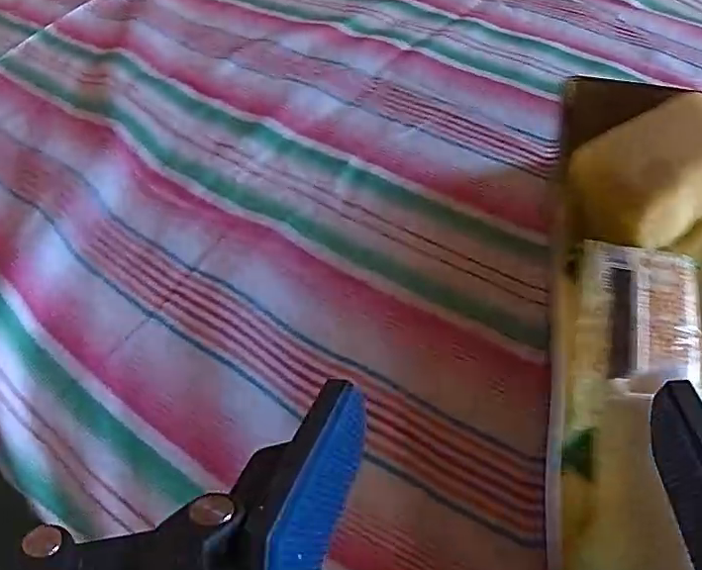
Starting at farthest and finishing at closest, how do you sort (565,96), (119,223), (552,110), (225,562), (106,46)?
(106,46), (552,110), (119,223), (565,96), (225,562)

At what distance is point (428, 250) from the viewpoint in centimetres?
28.2

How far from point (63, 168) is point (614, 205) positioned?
0.31 m

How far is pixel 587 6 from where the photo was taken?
42.8 cm

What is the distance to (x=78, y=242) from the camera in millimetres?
299

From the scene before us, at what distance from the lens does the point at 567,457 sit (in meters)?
0.16

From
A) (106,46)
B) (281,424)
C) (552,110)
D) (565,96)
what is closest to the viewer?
(281,424)

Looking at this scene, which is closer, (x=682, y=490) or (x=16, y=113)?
(x=682, y=490)

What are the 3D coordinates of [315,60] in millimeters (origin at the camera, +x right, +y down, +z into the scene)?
(-29, -150, 395)

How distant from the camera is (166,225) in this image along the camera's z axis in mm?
305

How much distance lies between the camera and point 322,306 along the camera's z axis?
265mm

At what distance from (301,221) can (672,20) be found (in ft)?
1.17

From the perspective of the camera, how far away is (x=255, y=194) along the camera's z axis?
0.32 meters

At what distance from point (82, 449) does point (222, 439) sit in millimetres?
64

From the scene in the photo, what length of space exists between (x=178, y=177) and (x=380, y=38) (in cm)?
18.3

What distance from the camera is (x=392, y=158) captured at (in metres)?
0.33

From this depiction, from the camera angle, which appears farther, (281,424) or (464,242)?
(464,242)

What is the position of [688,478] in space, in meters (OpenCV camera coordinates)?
(0.052, 0.033, 0.084)

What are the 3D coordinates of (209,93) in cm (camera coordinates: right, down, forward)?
(-9.8, -12.2, 38.1)

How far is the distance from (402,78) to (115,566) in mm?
349

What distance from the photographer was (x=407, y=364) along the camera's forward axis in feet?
0.80

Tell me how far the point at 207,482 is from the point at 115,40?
0.37 metres

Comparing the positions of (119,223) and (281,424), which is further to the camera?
(119,223)
